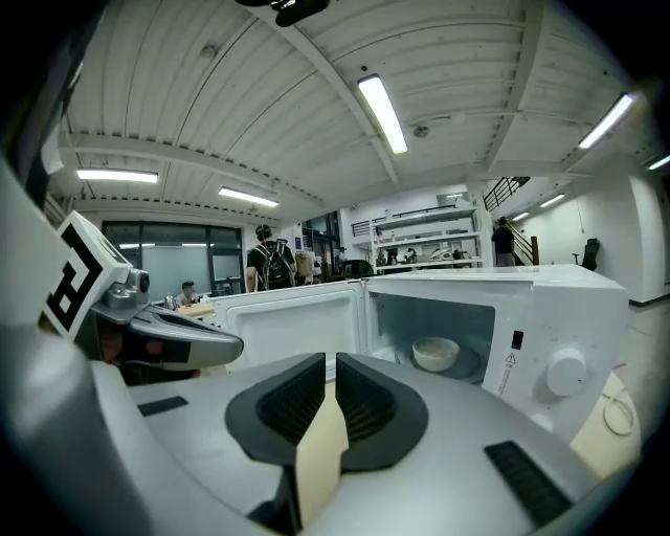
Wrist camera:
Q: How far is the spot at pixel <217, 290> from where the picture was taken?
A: It's roughly 363.7 cm from the lens.
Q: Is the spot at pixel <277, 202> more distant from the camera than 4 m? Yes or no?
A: no
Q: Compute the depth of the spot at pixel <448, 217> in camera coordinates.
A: Roughly 246.9 cm.
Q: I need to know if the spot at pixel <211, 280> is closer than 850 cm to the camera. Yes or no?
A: yes
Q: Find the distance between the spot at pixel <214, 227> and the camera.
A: 355.9 cm, roughly.
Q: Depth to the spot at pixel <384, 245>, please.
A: 292.0 cm from the camera.
